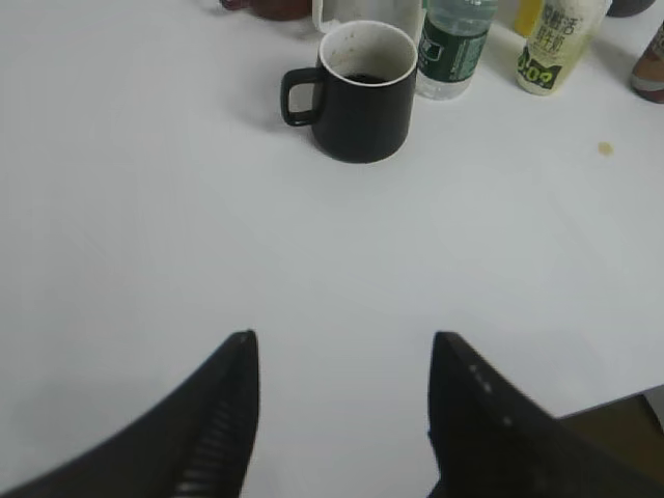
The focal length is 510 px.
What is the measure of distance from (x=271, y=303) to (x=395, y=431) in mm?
122

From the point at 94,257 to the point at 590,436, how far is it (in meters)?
0.37

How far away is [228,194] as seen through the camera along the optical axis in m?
0.43

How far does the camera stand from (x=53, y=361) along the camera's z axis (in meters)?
0.34

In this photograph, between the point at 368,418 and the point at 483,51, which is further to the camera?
the point at 483,51

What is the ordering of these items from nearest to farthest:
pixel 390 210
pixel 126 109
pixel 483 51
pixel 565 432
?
pixel 565 432 < pixel 390 210 < pixel 126 109 < pixel 483 51

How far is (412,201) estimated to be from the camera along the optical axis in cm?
43.3

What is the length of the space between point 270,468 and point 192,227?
19.0 cm

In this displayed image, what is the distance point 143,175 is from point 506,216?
0.31 meters

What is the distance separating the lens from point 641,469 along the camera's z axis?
322mm

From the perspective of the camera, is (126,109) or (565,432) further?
(126,109)

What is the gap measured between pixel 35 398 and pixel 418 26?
0.49m

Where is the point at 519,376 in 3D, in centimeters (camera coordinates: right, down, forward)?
(12.8, 9.9, 35.2)

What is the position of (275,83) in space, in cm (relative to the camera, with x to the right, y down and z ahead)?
(-5.6, -14.7, 50.8)

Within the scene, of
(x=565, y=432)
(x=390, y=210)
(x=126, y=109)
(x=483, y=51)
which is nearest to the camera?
(x=565, y=432)

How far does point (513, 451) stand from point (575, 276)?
1.197ft

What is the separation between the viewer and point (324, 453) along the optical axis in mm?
319

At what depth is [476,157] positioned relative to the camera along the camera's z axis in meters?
0.47

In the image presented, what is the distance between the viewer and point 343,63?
459 millimetres

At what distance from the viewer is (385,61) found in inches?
17.85

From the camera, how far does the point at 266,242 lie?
40.3 cm

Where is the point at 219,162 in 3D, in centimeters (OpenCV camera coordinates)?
(-9.9, -6.0, 44.7)

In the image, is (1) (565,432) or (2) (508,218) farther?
(2) (508,218)
